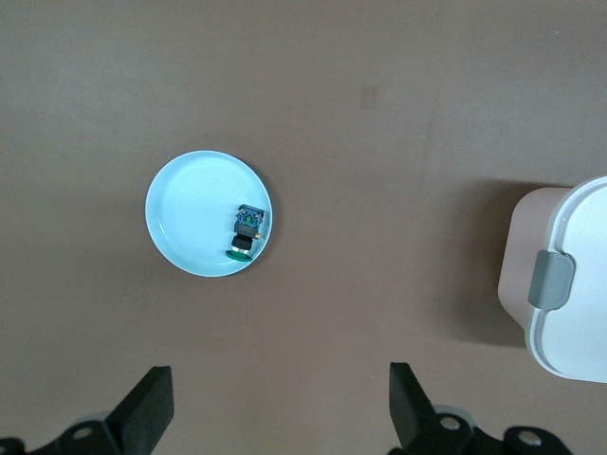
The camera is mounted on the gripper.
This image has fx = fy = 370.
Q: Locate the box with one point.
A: column 569, row 284
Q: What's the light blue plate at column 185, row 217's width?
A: 18.3 centimeters
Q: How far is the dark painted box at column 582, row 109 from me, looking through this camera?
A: not in this picture
